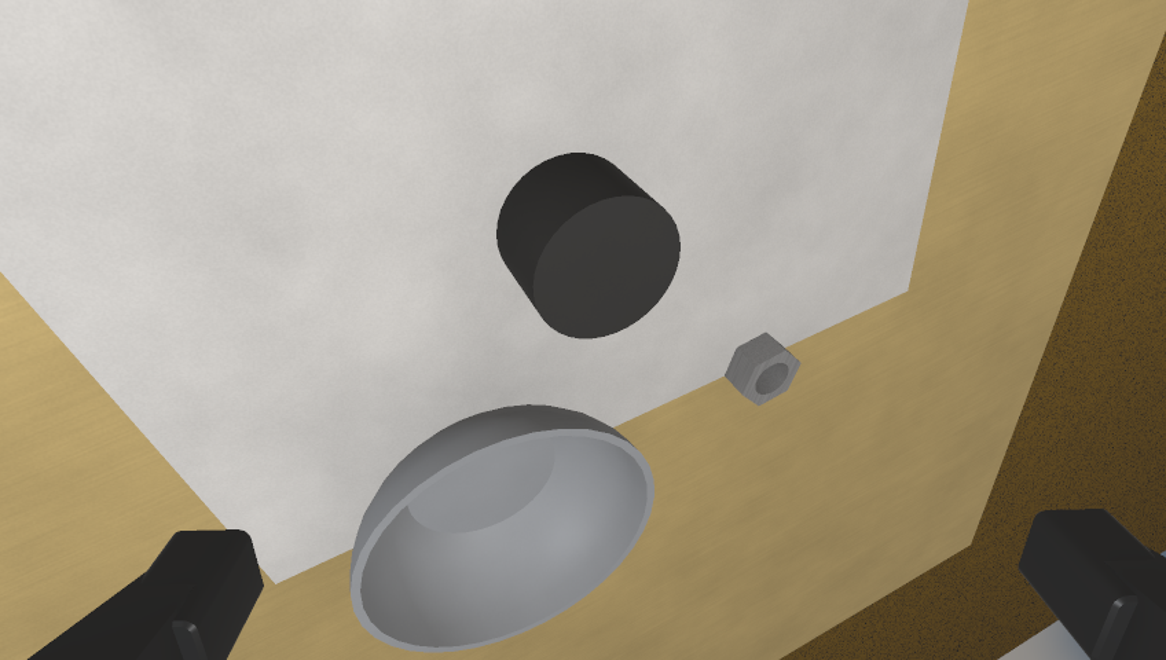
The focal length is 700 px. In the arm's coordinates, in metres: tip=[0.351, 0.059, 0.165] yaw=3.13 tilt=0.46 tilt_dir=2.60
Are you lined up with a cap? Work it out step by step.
Cap: pixel (587, 245)
Spot straight below the gripper: (417, 178)
Error right in the image ~ 0.037 m
Error up in the image ~ -0.015 m
Image right, in the arm's axes = (cos(yaw), sin(yaw)) = (cos(3.13), sin(3.13)) = (-1.000, 0.012)
Image up, in the arm's axes = (-sin(yaw), cos(yaw)) = (-0.012, -1.000)
Move = error right * image right + error up * image up = 0.037 * (-1.000, 0.012) + (-0.015) * (-0.012, -1.000) = (-0.037, 0.015) m
Goal = tip + move = (0.351, 0.059) + (-0.037, 0.015) = (0.314, 0.074) m
Distance to move = sqrt((-0.037)**2 + 0.015**2) = 0.040 m
Lined up (within 0.02 m)? 0.040 >= 0.02, so no
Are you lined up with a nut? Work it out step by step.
Nut: pixel (755, 362)
Spot straight below the gripper: (417, 178)
Error right in the image ~ 0.121 m
Error up in the image ~ -0.102 m
Image right, in the arm's axes = (cos(yaw), sin(yaw)) = (cos(3.13), sin(3.13)) = (-1.000, 0.012)
Image up, in the arm's axes = (-sin(yaw), cos(yaw)) = (-0.012, -1.000)
Move = error right * image right + error up * image up = 0.121 * (-1.000, 0.012) + (-0.102) * (-0.012, -1.000) = (-0.120, 0.103) m
Goal = tip + move = (0.351, 0.059) + (-0.120, 0.103) = (0.231, 0.162) m
Distance to move = sqrt((-0.120)**2 + 0.103**2) = 0.158 m
Lined up (within 0.02 m)? 0.158 >= 0.02, so no
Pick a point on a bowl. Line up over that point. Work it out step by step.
Bowl: pixel (497, 527)
Spot straight below the gripper: (417, 178)
Error right in the image ~ 0.008 m
Error up in the image ~ -0.155 m
Image right, in the arm's axes = (cos(yaw), sin(yaw)) = (cos(3.13), sin(3.13)) = (-1.000, 0.012)
Image up, in the arm's axes = (-sin(yaw), cos(yaw)) = (-0.012, -1.000)
Move = error right * image right + error up * image up = 0.008 * (-1.000, 0.012) + (-0.155) * (-0.012, -1.000) = (-0.006, 0.155) m
Goal = tip + move = (0.351, 0.059) + (-0.006, 0.155) = (0.345, 0.214) m
Distance to move = sqrt((-0.006)**2 + 0.155**2) = 0.155 m
Lined up before moving (within 0.02 m)? 0.155 >= 0.02, so no
